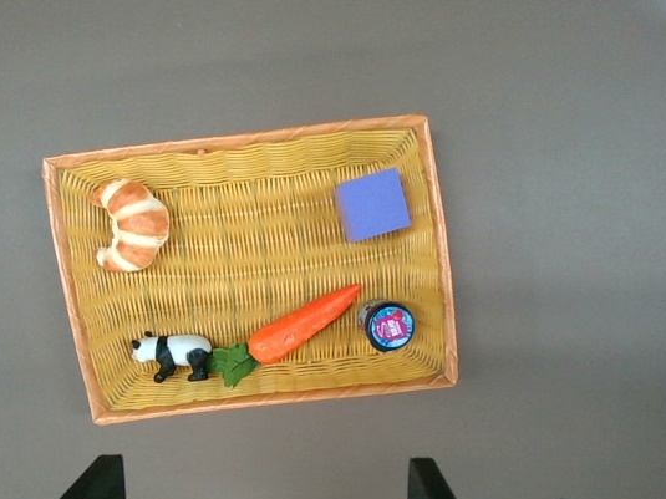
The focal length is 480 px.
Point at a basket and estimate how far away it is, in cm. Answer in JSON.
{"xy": [258, 245], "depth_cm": 55.2}
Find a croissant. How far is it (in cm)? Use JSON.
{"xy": [138, 214], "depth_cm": 50.1}
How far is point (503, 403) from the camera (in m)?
0.57
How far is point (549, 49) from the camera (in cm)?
53.3
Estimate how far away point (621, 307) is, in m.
0.56
